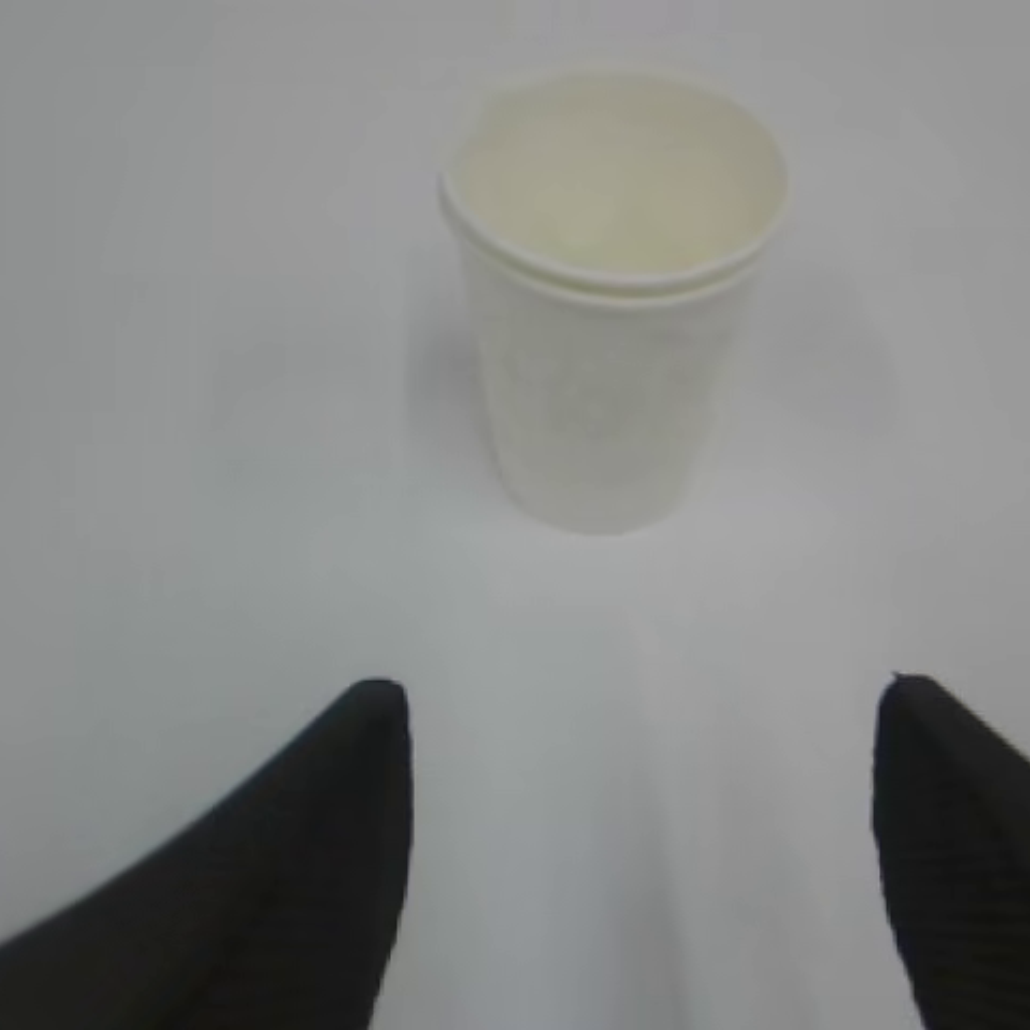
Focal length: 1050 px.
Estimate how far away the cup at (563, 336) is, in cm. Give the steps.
Physical size ≈ 10.2 cm
Opposite edges: (511, 492), (652, 70)
Size in pixels = √((652 − 511)² + (492 − 70)²) = 445 px
Depth = focal length × physical size ÷ size in pixels = 1050 × 10.2 ÷ 445 = 24.1 cm
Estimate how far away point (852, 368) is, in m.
0.302
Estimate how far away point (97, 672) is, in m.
0.226
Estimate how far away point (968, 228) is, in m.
0.348
